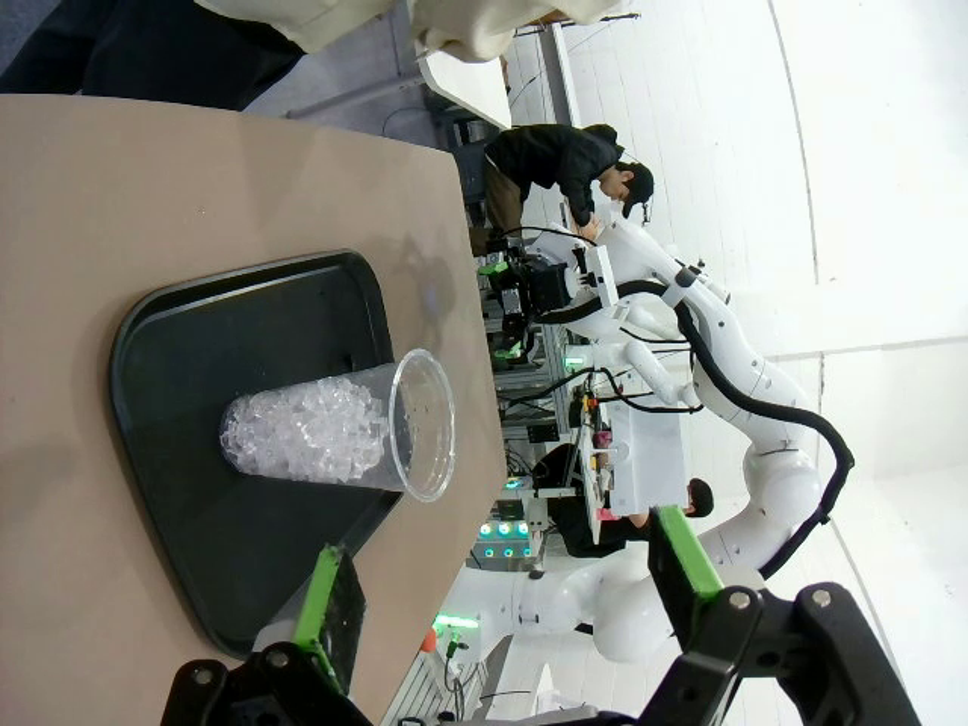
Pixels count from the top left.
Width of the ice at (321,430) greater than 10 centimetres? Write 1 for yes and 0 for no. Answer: 0
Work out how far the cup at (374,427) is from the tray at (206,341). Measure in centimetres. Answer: 15.0 centimetres.
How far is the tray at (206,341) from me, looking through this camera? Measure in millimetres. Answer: 338 millimetres.
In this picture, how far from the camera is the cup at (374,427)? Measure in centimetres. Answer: 29.5 centimetres.
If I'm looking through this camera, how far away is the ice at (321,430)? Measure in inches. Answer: 12.2 inches.
